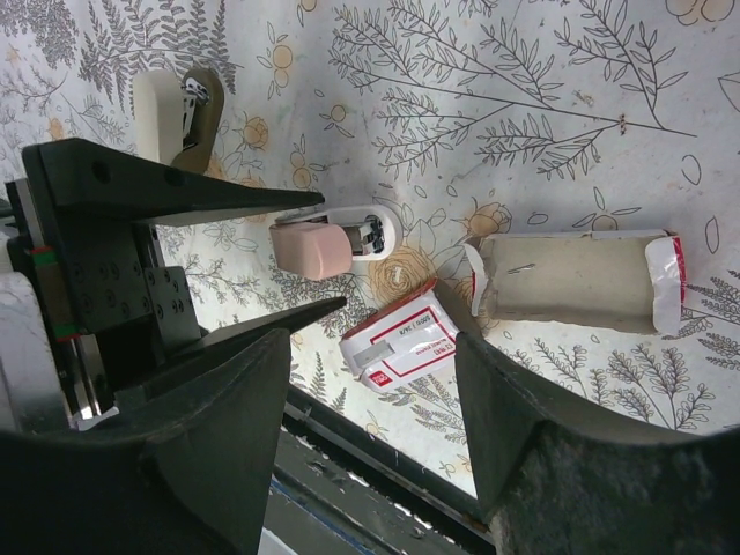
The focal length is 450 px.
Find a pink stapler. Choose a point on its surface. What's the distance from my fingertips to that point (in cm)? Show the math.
Where the fingertips would meet: at (372, 339), depth ≈ 14.9 cm
Pink stapler: at (317, 245), depth ≈ 19.5 cm
Ahead = object depth − fingertip depth = 19.5 − 14.9 = 4.6 cm
Right of the fingertips ≈ -2.4 cm
Down from the fingertips ≈ -3.5 cm
Distance = √(ahead² + right² + down²) = √(4.6² + (-2.4)² + (-3.5)²) = 6.3 cm
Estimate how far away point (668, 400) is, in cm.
18.4
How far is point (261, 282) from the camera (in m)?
0.29
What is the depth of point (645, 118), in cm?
15.8
